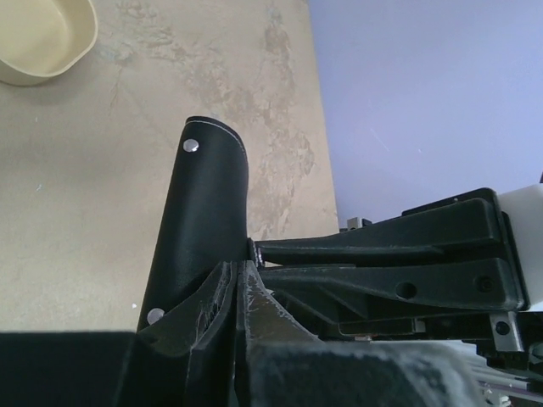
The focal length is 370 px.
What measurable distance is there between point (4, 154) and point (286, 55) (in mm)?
497

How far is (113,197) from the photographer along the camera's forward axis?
36.2cm

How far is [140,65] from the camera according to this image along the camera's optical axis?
395 mm

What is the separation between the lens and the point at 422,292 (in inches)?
6.83

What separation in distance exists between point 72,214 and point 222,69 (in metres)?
0.292

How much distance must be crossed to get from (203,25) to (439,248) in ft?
1.419

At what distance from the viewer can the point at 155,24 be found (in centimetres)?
41.4

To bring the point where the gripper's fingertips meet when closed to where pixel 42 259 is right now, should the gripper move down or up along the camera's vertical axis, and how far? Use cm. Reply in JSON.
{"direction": "down", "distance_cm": 2.2}

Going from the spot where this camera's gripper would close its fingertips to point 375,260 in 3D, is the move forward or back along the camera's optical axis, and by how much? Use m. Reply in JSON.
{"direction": "forward", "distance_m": 0.040}

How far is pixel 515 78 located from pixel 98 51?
617 mm

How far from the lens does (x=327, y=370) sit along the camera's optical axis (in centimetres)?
3.1

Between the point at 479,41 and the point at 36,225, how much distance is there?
692 millimetres

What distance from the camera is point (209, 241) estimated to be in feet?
0.481

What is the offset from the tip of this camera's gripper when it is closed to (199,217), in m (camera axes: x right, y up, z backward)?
(-0.016, 0.021, -0.001)

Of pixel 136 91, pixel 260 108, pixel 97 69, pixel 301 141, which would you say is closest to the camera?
pixel 97 69

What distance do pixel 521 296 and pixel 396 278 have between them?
2.07 inches

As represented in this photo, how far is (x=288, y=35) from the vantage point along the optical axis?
66.4cm

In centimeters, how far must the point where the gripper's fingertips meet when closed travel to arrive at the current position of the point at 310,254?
5.2

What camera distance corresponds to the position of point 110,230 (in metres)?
0.358

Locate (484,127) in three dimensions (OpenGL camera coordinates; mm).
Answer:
(365, 131, -639)

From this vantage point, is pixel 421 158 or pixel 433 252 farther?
pixel 421 158

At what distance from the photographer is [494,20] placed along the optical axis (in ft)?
1.963

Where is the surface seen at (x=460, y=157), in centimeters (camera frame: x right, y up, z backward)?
(34.1, 8.4, -67.2)

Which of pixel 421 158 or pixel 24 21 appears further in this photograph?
pixel 421 158

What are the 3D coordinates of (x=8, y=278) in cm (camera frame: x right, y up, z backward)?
(-21.2, -6.0, -28.2)

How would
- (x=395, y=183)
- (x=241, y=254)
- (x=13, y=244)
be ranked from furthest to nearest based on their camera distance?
1. (x=395, y=183)
2. (x=13, y=244)
3. (x=241, y=254)

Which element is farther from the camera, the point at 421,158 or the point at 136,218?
the point at 421,158
